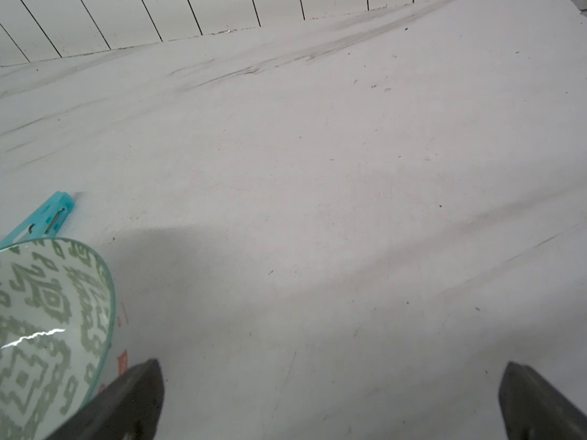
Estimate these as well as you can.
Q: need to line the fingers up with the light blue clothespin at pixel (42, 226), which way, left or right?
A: left
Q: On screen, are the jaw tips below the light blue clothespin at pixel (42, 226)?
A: yes
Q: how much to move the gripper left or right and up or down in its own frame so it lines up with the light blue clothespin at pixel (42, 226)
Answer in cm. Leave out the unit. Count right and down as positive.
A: [-20.1, 4.7]
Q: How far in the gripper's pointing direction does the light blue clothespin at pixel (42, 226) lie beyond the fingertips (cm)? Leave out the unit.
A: 14.1
